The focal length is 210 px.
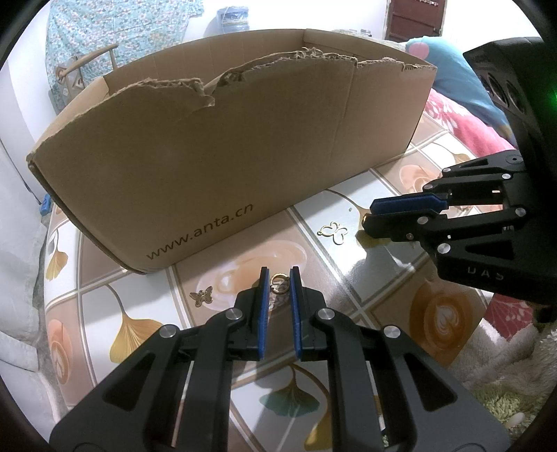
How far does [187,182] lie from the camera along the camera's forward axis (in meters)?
0.093

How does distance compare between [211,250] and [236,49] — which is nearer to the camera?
[211,250]

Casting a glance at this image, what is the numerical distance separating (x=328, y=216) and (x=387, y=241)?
0.050 metres

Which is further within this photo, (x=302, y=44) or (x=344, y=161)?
(x=302, y=44)

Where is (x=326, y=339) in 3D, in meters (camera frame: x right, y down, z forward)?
(0.017, 0.043, 0.069)

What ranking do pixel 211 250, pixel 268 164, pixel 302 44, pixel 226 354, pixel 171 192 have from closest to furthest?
pixel 226 354 < pixel 171 192 < pixel 268 164 < pixel 211 250 < pixel 302 44

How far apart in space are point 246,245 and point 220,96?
3.87 inches

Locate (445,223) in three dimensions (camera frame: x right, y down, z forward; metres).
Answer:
(0.088, 0.001, 0.089)

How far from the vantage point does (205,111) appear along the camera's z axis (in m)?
0.071

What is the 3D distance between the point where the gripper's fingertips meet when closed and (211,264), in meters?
0.046

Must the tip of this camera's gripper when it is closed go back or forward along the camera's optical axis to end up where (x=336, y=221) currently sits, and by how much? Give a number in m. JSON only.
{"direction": "forward", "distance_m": 0.026}

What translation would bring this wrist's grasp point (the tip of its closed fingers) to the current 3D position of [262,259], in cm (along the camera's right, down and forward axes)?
(-1.2, -1.0, 0.7)

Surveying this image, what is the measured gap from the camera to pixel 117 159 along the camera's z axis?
0.205 feet

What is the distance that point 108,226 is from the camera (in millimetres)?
80

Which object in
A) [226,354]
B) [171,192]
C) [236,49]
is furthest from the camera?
[236,49]

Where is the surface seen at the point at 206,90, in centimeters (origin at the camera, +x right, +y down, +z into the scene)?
(-2.7, -4.8, 6.4)

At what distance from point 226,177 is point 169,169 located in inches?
1.22

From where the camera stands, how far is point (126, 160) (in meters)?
0.065

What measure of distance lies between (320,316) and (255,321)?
1.00 inches

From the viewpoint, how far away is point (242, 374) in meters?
0.094

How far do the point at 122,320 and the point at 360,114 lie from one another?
0.215 m

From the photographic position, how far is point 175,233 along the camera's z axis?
0.113m

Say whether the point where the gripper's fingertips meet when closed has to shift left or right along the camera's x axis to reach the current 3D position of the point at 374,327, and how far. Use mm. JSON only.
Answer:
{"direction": "right", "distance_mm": 58}

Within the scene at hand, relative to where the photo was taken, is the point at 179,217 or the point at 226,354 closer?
the point at 226,354

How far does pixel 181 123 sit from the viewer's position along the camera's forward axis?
6.9 centimetres

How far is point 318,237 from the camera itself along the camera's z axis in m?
0.148

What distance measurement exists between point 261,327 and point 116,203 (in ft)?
0.271
